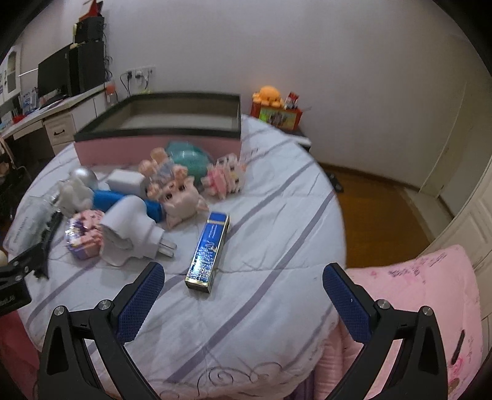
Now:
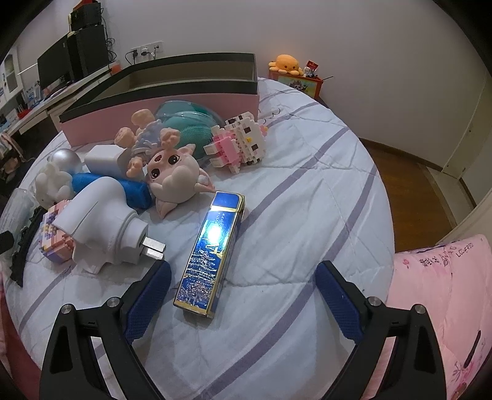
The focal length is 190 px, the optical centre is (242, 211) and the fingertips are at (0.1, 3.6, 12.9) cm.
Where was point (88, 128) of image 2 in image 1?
[99, 152]
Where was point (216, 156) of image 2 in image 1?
[209, 186]
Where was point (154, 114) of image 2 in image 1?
[166, 152]
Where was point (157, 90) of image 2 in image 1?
[165, 131]
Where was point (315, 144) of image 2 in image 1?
[283, 177]
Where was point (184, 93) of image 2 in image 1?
[184, 135]
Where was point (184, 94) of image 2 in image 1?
[184, 136]
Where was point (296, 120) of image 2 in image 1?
[270, 157]
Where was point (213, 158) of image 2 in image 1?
[207, 188]
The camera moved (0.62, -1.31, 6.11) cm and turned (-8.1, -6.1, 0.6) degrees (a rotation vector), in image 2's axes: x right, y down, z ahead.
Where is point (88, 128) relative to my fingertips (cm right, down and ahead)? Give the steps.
Same point in image 1: (99, 152)
Lens distortion: too large to triangulate
Depth by eye ≈ 16.8 cm
Right of the camera ≈ -20.0 cm
Down from the camera ≈ -10.7 cm
From the fingertips = (right, down, depth) - fingertips = (-20.0, -10.7, 16.8) - (0.1, 3.6, 12.9) = (-20.1, -14.3, 3.9) cm
Would the fingertips close on that exact spot? no
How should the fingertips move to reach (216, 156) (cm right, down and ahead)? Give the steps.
Same point in image 1: (209, 186)
Lens distortion: small
Without the rotation = (209, 186) rotated by (8.1, 6.1, -0.6) degrees = (229, 159)
Disparity in x = 229 - 216 = 13 px
Pixels from centre = 229 - 242 = -13 px
Depth = (focal length × move right - pixels from centre × move ahead) / disparity = (190 × 0.62 - (-13) × 6.11) / 13 = (117.8 - (-79.43)) / 13 = 197.23 / 13 = 15.2 cm
Right of the camera ≈ -2.2 cm
Down from the camera ≈ -4.5 cm
From the fingertips = (right, down, depth) - fingertips = (-2.2, -4.5, 15.2) - (0.1, 3.6, 12.9) = (-2.3, -8.1, 2.3) cm
Would the fingertips close on that exact spot? no
